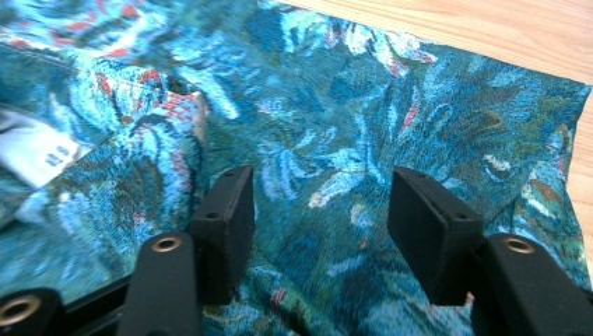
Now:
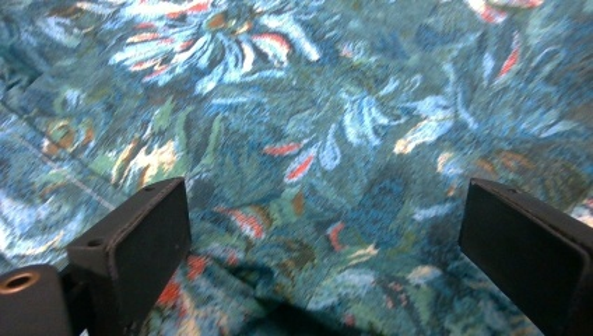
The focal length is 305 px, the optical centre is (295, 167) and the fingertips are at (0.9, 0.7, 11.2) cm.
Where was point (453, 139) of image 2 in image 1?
[364, 192]
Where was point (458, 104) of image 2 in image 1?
[368, 158]
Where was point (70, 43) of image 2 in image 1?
out of view
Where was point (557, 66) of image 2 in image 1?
[447, 122]
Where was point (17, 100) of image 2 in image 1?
out of view
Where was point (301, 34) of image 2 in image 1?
[220, 92]
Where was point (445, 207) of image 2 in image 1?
[357, 260]
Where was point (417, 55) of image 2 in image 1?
[332, 107]
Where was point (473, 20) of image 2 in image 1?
[382, 72]
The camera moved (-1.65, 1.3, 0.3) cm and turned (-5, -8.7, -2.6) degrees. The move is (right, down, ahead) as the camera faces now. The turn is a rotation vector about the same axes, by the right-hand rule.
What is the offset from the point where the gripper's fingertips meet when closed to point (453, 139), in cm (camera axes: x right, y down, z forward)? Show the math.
In image 1: (364, 192)
Lens distortion: small
With the camera's turn undone = (364, 192) rotated by (5, 8.7, 2.6) degrees = (414, 170)
Disparity in x = 414 − 453 = -39 px
Pixels from centre = 414 − 295 = 119 px
Depth = (focal length × move right − pixels from centre × move ahead) ÷ disparity = (305 × (-1.65) − 119 × 0.3) ÷ (-39) = (-503.25 − 35.7) ÷ (-39) = -538.95 ÷ (-39) = 13.8 cm
Right of the camera = (x − centre x) × depth ÷ focal length = (453 − 295) × 13.8 ÷ 305 = 7.1 cm
Down from the camera = (y − centre y) × depth ÷ focal length = (139 − 167) × 13.8 ÷ 305 = -1.3 cm
From the fingertips = (right, down, depth) − fingertips = (7.1, -1.3, 13.8) − (0.9, 0.7, 11.2) = (6.2, -2.0, 2.6) cm
Would closing now pinch that exact spot? no
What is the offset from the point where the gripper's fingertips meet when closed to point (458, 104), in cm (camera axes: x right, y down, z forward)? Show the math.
In image 1: (368, 158)
Lens distortion: small
With the camera's turn undone = (368, 158) rotated by (5, 8.7, 2.6) degrees = (421, 135)
Disparity in x = 421 − 458 = -37 px
Pixels from centre = 421 − 295 = 126 px
Depth = (focal length × move right − pixels from centre × move ahead) ÷ disparity = (305 × (-1.65) − 126 × 0.3) ÷ (-37) = (-503.25 − 37.8) ÷ (-37) = -541.05 ÷ (-37) = 14.6 cm
Right of the camera = (x − centre x) × depth ÷ focal length = (458 − 295) × 14.6 ÷ 305 = 7.8 cm
Down from the camera = (y − centre y) × depth ÷ focal length = (104 − 167) × 14.6 ÷ 305 = -3.0 cm
From the fingertips = (right, down, depth) − fingertips = (7.8, -3.0, 14.6) − (0.9, 0.7, 11.2) = (6.9, -3.7, 3.4) cm
Would closing now pinch that exact spot? no
